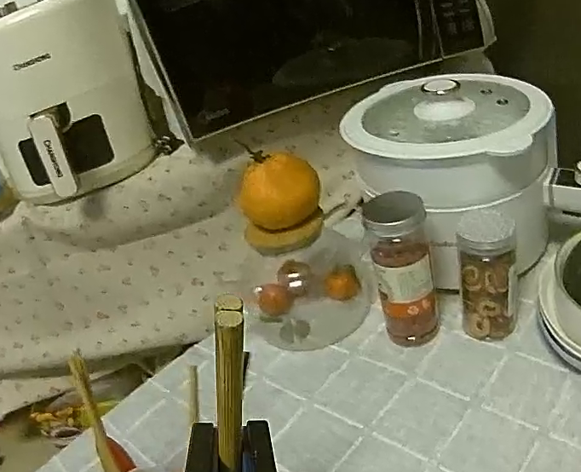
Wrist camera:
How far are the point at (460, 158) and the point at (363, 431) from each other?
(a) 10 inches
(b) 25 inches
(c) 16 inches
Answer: (a) 10 inches
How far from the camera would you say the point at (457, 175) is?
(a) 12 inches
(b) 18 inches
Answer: (b) 18 inches
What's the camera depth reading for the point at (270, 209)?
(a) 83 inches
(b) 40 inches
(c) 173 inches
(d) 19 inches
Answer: (d) 19 inches
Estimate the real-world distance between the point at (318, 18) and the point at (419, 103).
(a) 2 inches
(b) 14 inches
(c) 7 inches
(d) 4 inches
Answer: (c) 7 inches
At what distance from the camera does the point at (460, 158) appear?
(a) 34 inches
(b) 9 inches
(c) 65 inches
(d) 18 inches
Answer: (d) 18 inches
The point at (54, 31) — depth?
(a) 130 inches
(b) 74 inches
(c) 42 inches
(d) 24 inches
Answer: (d) 24 inches
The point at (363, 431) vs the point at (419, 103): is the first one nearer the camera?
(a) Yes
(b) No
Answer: (a) Yes
